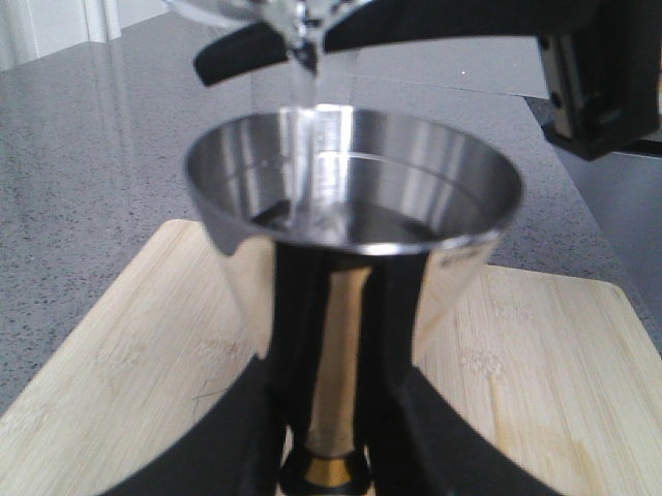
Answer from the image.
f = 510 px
Please tell me the depth of point (340, 188) as seen from the camera. Use millimeters. Answer in JSON.
=> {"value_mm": 95}
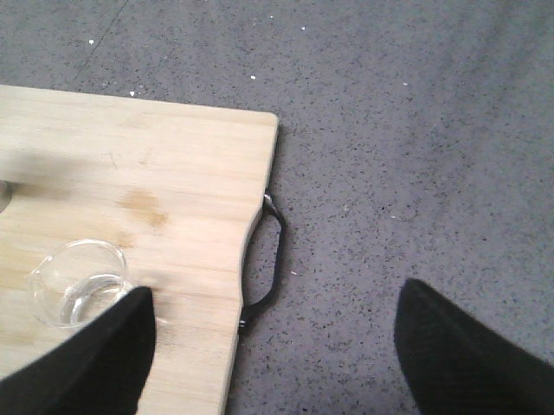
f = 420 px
Please tell me the depth of point (396, 31) as seen from the camera. Use millimeters. Answer in JSON.
=> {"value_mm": 482}
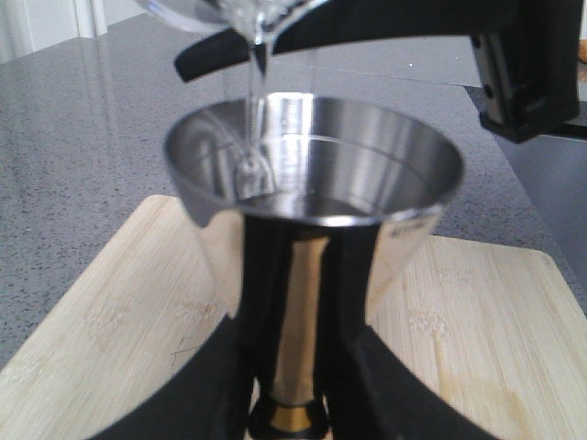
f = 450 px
Please tell me the depth of point (357, 196) as seen from the camera. Use millimeters. Answer in JSON.
=> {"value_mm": 91}
